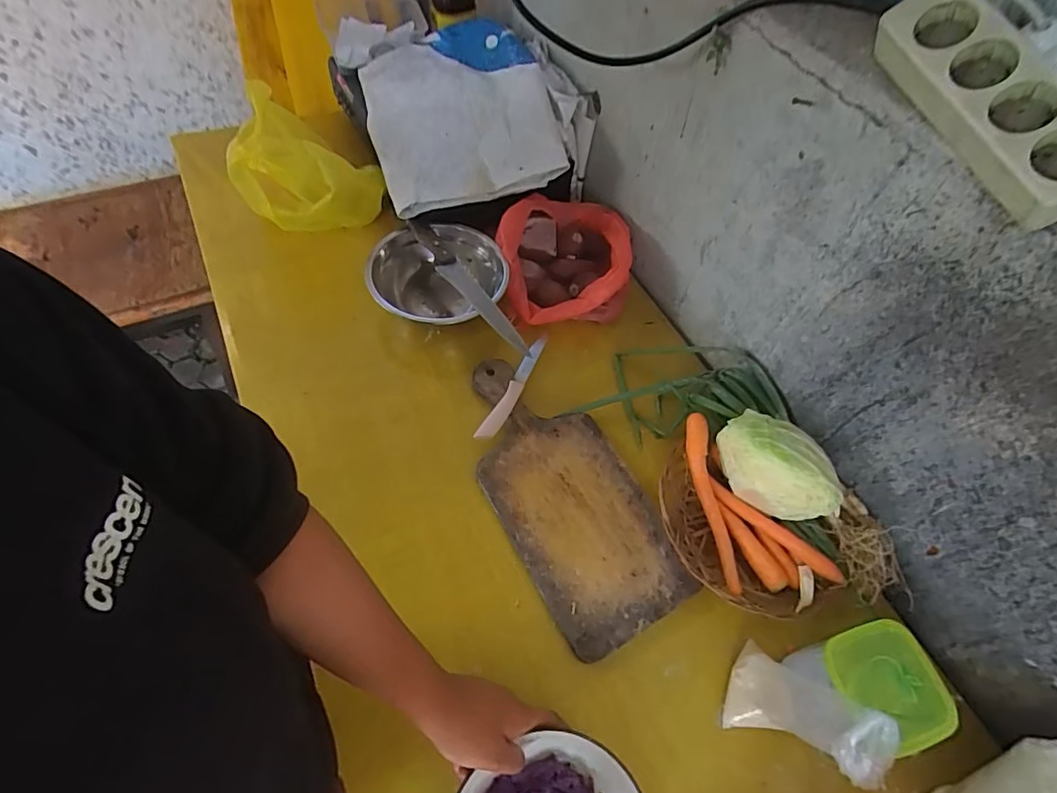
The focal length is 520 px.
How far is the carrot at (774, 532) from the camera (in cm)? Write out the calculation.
Opposite edges: (711, 485), (845, 581)
Real size ~ 18.8 cm
Size in the image = sqrt((845 - 711)**2 + (581 - 485)**2) = 165 px
Distance = focal length * real size / size in the image = 520 * 18.8 / 165 = 59.2 cm
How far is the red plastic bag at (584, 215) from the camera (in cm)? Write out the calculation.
Opposite edges: (494, 240), (631, 240)
Real size ~ 20.1 cm
Size in the image = 631 - 494 = 137 px
Distance = focal length * real size / size in the image = 520 * 20.1 / 137 = 76.3 cm
